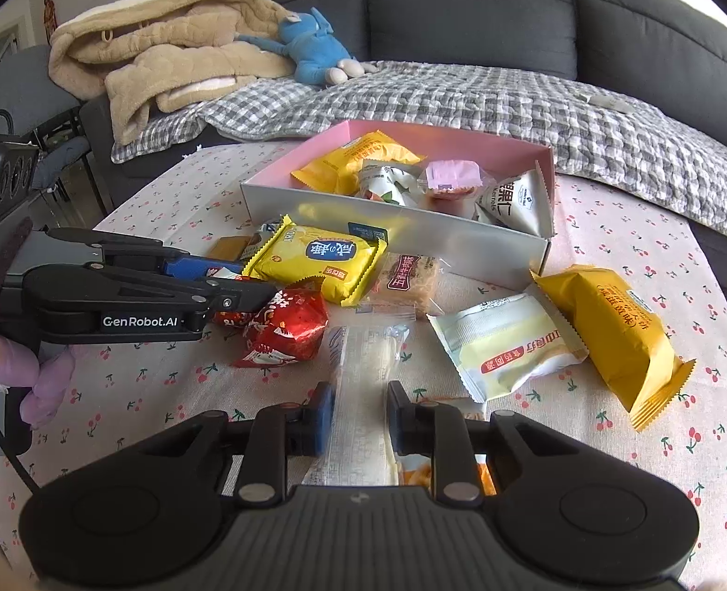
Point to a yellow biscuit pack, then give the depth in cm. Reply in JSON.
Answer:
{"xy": [315, 264], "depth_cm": 22.4}

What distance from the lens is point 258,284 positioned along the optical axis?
0.626ft

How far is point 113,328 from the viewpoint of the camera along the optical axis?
0.110m

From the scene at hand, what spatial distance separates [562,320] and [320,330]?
14.5cm

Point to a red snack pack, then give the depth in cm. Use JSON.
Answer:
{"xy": [287, 329], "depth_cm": 17.9}

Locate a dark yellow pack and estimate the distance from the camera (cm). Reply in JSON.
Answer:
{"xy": [613, 334], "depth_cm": 14.9}

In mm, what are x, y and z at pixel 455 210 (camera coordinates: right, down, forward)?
(65, -61, 237)

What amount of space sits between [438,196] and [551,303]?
0.361 feet

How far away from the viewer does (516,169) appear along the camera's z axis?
341 mm

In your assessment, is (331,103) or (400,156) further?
(331,103)

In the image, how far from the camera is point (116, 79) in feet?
1.956

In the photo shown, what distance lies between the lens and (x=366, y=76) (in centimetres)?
64.8

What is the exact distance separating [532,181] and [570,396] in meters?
0.153

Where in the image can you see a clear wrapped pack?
[361,367]

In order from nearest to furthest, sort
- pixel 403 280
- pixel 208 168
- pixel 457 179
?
pixel 403 280
pixel 457 179
pixel 208 168

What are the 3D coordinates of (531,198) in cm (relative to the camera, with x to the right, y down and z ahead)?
(11.6, -6.8, 21.4)

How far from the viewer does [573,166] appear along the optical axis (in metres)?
0.333

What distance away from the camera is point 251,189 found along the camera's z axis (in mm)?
279

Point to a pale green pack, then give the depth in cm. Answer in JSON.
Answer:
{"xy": [506, 343], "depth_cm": 17.8}

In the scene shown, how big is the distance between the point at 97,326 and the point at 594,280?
0.248m

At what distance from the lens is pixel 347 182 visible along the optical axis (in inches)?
12.12
